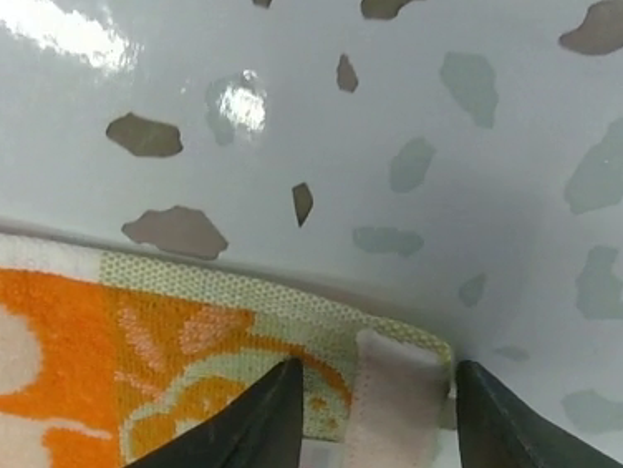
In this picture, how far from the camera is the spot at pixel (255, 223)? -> 5.3 in.
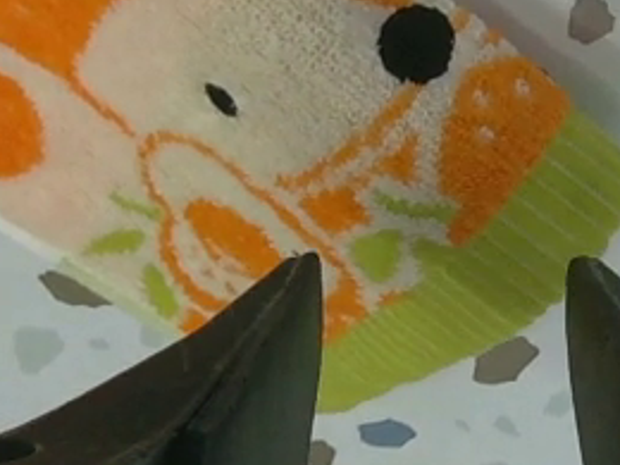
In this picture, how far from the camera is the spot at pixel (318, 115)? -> 7.2 in.
